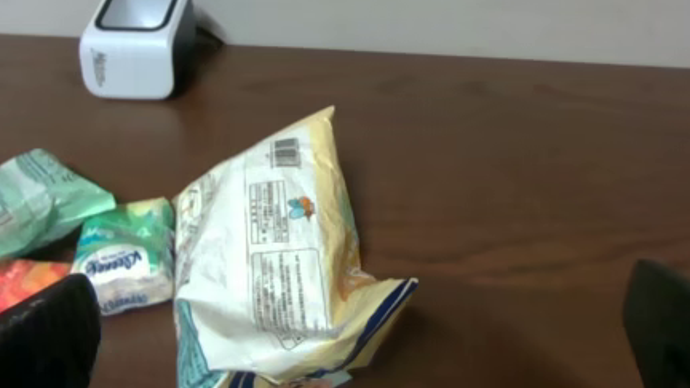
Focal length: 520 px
From the camera's view, does the teal pack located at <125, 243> add to the count of things on the gripper's left side?
=> yes
If only the right half of the picture were kept, would the teal pack be cropped out?
=> yes
To set a sponge in the same half of the image as the small blue-green packet located at <23, 206>, should the robot put it in the right or left half?
=> left
